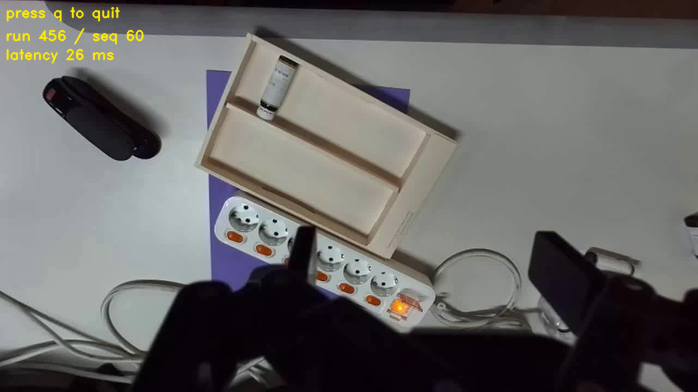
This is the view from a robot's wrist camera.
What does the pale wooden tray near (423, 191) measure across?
roughly 18.5 cm
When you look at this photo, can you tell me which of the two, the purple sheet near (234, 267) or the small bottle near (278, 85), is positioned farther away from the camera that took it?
the purple sheet
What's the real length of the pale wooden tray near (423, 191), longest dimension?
roughly 28.8 cm
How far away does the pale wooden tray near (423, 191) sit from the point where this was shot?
roughly 52.9 cm
